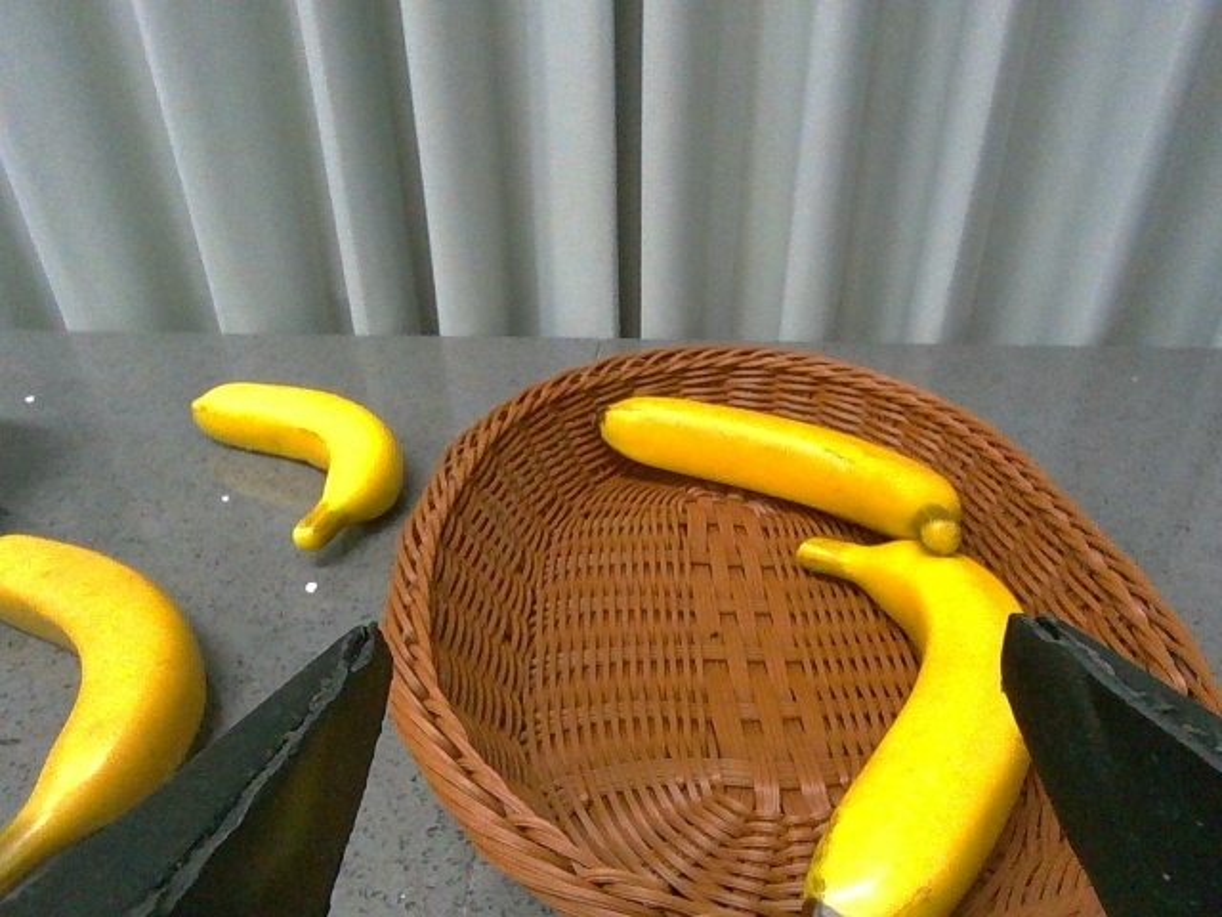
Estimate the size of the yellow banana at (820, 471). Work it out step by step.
Real size ≈ 17.7 cm
Edge pixels: (609, 407), (962, 514)
Size in the image = sqrt((962 - 609)^2 + (514 - 407)^2) = 369 px
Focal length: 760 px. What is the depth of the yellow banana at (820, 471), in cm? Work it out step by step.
Distance = focal length * real size / size in the image = 760 * 17.7 / 369 = 36.5 cm
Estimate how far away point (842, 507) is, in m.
0.35
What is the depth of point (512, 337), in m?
0.67
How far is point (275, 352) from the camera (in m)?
0.61
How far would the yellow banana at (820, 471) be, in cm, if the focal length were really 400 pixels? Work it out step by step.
Distance = focal length * real size / size in the image = 400 * 17.7 / 369 = 19.2 cm
